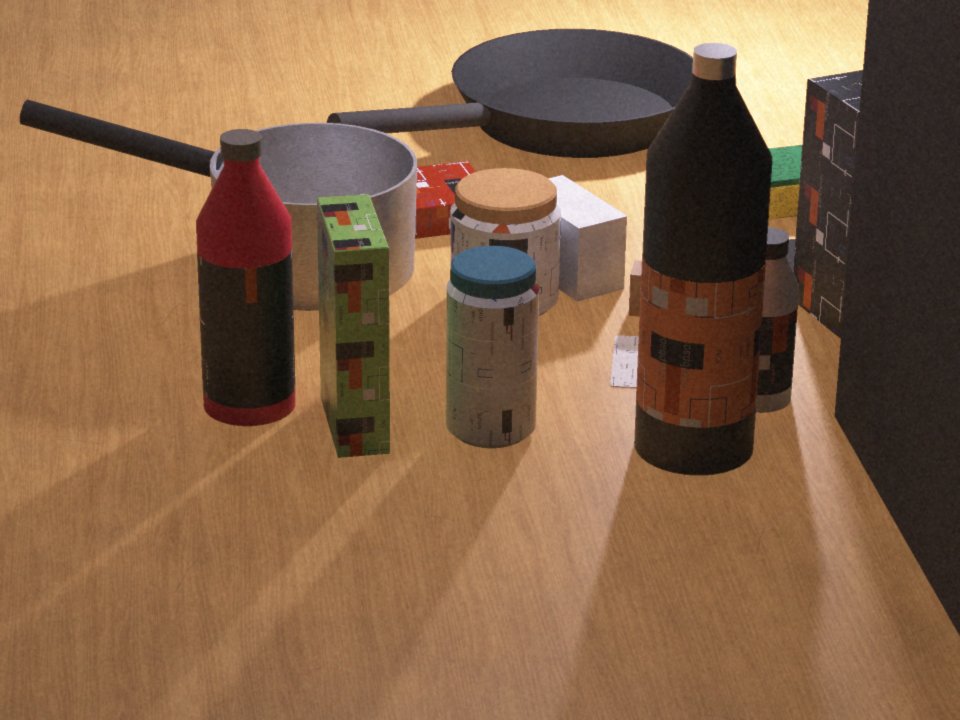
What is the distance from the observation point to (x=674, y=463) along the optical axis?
6.380 ft

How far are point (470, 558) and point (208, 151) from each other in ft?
1.755

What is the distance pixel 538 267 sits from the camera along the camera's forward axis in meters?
2.140

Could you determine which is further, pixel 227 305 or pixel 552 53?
pixel 552 53

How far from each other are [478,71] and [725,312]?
74.9 cm

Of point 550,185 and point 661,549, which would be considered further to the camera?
point 550,185

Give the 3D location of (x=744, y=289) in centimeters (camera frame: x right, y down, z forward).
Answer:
(18.6, -4.9, 188.5)

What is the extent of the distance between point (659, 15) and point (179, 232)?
0.704 meters

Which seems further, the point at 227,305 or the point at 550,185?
the point at 550,185

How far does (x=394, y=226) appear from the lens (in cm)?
217.6

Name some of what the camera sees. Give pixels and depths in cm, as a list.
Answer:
- jar (491, 346): 193.2 cm

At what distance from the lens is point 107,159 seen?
2444 mm

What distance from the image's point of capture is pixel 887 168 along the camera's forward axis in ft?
6.085

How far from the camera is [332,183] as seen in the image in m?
2.300

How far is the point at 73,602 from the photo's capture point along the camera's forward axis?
1.787 m

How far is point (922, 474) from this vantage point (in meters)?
1.820

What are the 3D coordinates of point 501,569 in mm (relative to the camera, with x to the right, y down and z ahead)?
(15, 143, 1829)

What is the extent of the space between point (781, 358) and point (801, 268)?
182 millimetres
